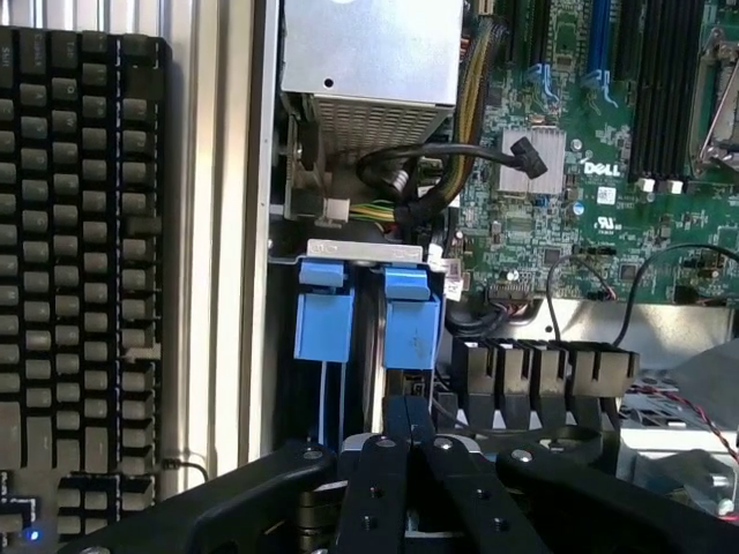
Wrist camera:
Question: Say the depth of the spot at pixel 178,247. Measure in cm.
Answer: 31.9 centimeters.

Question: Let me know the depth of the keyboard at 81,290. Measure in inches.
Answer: 11.5 inches.

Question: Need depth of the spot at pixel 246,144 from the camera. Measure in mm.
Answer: 318 millimeters.

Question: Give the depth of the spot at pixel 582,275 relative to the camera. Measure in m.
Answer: 0.326 meters.

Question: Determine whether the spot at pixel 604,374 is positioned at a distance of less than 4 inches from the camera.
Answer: Nope.

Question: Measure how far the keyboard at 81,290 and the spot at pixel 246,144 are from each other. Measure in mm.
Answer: 145 millimeters.

